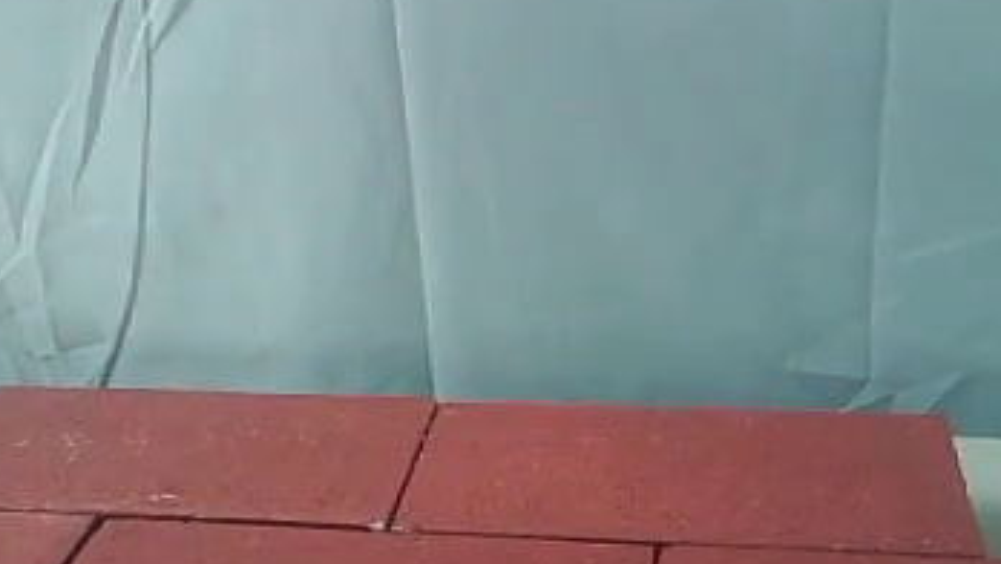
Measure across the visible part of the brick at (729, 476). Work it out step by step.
Actual span ≈ 23.3 cm
Edge pixels: (417, 463), (960, 486)
Apparent span = √((960 - 417)² + (486 - 463)²) = 543 px
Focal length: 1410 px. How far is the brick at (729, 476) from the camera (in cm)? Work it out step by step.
Distance from the camera = focal length · actual span / apparent span = 1410 · 23.3 / 543 = 60.5 cm
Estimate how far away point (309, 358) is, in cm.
84.9
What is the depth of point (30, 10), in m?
0.788
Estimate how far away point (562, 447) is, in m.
0.645
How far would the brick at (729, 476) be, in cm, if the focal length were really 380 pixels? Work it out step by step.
Distance from the camera = focal length · actual span / apparent span = 380 · 23.3 / 543 = 16.3 cm
